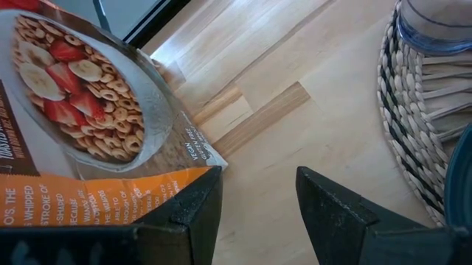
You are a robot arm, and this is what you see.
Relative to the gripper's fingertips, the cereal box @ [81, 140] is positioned 4 inches to the left, 0 inches up and 2 inches forward.
